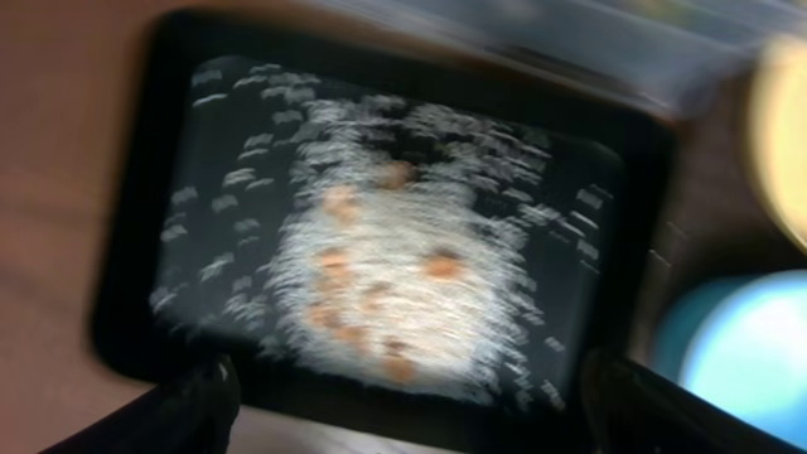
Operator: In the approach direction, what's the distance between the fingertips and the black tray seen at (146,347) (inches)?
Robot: Around 4 in.
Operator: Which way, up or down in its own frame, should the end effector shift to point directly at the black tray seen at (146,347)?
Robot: Down.
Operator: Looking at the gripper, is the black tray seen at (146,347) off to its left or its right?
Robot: Left.
